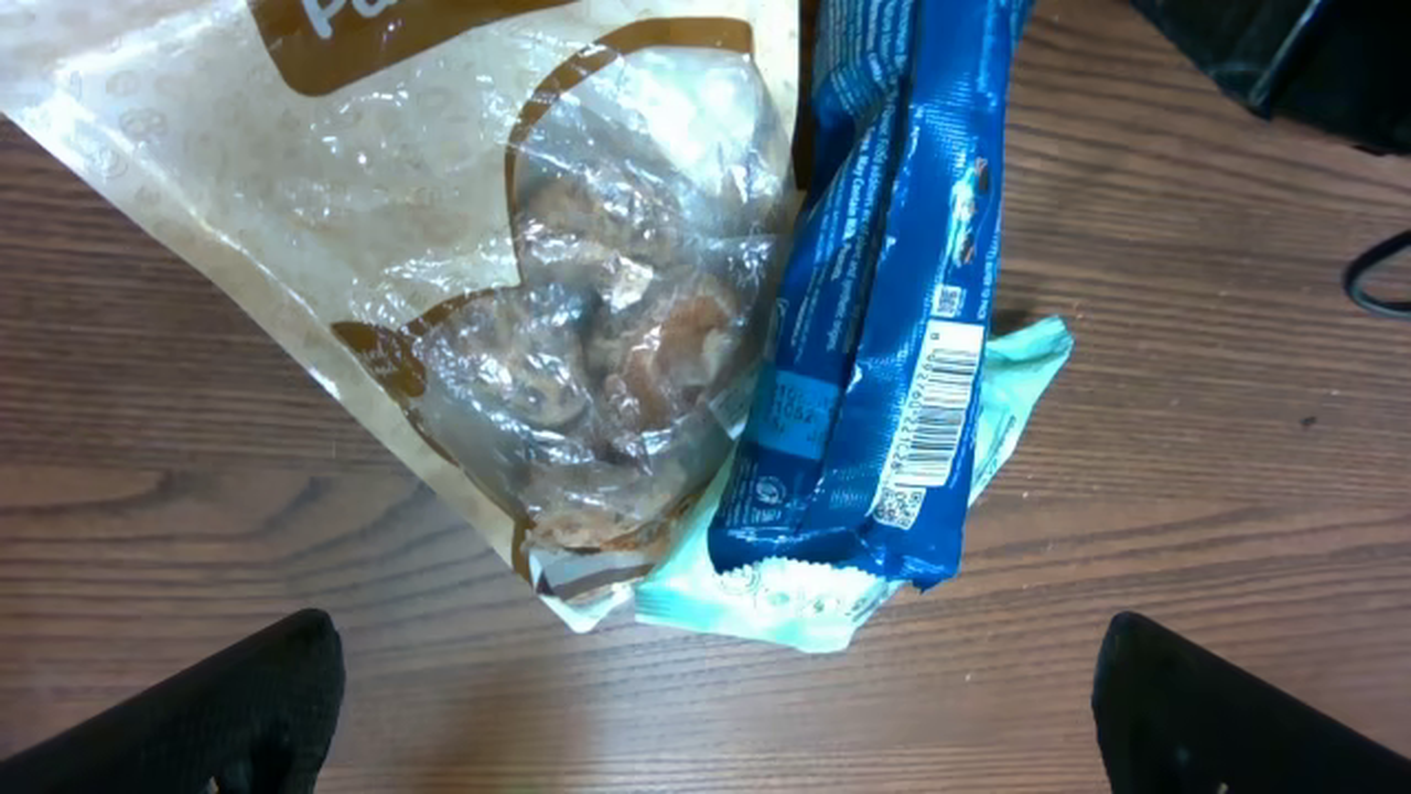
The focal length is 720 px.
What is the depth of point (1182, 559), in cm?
26.5
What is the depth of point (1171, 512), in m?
0.255
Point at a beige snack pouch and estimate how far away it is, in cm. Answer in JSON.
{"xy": [468, 179], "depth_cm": 14.4}
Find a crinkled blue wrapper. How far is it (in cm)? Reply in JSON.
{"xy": [854, 459], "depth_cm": 15.6}
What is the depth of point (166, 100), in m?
0.126
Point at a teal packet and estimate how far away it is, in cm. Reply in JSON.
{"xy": [785, 603], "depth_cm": 21.1}
